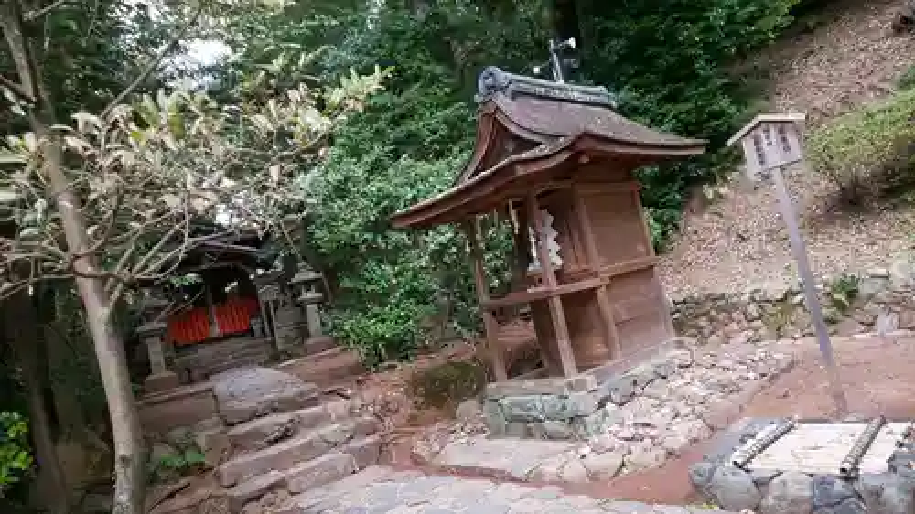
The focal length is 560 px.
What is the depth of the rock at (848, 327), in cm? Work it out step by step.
Edges: (834, 329), (864, 326)
True span ≈ 37.7 cm
Span in the image = √((864 - 834)² + (329 - 326)²) = 30 px
Depth = focal length · true span / span in the image = 560 · 37.7 / 30 = 703.7 cm
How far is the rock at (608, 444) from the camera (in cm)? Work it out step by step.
Edges: (588, 445), (622, 442)
True span ≈ 32.6 cm
Span in the image = √((622 - 588)² + (445 - 442)²) = 34 px
Depth = focal length · true span / span in the image = 560 · 32.6 / 34 = 536.9 cm
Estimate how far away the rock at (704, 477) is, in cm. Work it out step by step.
Edges: (702, 460), (702, 490)
True span ≈ 20.9 cm
Span in the image = 490 - 460 = 30 px
Depth = focal length · true span / span in the image = 560 · 20.9 / 30 = 390.1 cm
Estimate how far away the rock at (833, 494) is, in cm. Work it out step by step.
Edges: (813, 492), (854, 492)
True span ≈ 24.2 cm
Span in the image = 854 - 813 = 41 px
Depth = focal length · true span / span in the image = 560 · 24.2 / 41 = 330.5 cm
